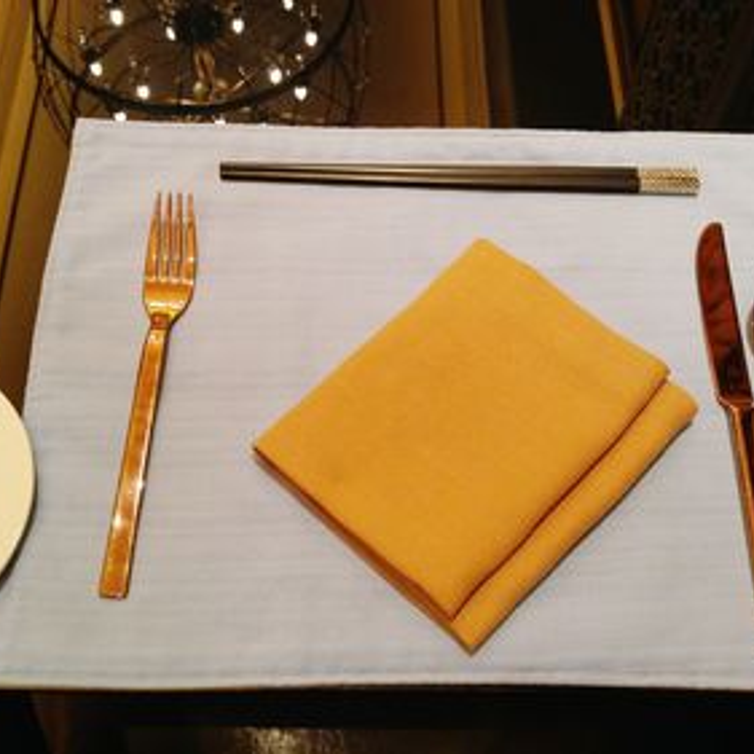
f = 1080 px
What depth does the camera see the gold fork at? Round it.
54 cm
Is the gold dinner knife located at (747, 444) less than 100 cm away from where the picture was taken?
yep
Distance between the gold dinner knife located at (747, 444) and the spot at pixel (189, 269) please
Round it.
30 cm
i need the depth for the folded yellow napkin
Round it.
51 cm
Estimate the camera's range to the spot at pixel (296, 637). Round it.
48 cm
Guess how far the spot at pixel (189, 269) is from the lens. Round it.
58 cm
Guess how far the spot at pixel (693, 449) is from the lens. Round it.
53 cm
